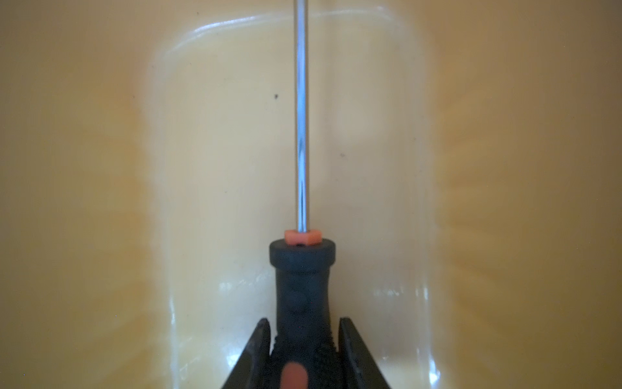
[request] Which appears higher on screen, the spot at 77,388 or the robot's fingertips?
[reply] In the frame, the robot's fingertips appear higher than the spot at 77,388.
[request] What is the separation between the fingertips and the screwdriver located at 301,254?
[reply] About 0.037m straight-line.
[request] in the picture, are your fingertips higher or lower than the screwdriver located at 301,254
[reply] In the picture, the fingertips appear lower than the screwdriver located at 301,254.
